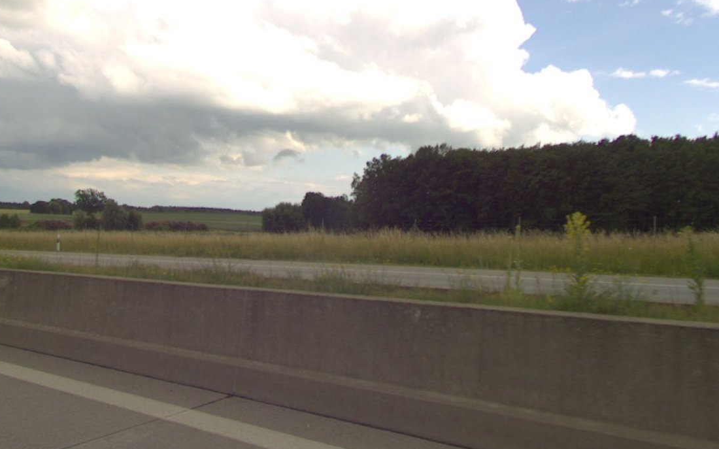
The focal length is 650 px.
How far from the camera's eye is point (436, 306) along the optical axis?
4.74 meters

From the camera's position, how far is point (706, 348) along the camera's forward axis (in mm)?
3964

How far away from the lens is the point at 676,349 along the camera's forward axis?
4.00 m

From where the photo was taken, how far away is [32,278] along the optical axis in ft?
24.2

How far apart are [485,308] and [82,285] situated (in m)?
4.49

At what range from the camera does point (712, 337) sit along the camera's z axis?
12.9 ft

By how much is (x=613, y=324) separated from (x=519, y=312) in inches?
21.3

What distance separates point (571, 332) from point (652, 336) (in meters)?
0.42

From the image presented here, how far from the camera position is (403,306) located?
16.0 ft

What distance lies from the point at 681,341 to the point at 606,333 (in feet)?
1.25

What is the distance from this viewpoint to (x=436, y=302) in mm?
4738

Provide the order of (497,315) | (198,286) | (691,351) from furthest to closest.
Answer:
(198,286) > (497,315) > (691,351)

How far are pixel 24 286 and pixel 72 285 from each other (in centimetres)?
110

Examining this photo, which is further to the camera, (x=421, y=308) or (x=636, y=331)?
(x=421, y=308)

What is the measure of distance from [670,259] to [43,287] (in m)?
22.6

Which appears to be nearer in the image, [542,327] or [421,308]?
[542,327]

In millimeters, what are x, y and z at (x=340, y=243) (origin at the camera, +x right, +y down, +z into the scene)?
(-1028, 894, 32070)

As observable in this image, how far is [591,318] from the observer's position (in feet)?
13.8

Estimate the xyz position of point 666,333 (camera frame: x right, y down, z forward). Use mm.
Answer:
(1695, 594, 4019)

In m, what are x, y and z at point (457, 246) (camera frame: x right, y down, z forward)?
(4.10, 0.91, 29.37)

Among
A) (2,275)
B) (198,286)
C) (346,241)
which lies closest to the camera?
(198,286)

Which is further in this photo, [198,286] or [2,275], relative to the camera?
[2,275]

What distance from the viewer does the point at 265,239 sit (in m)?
35.6
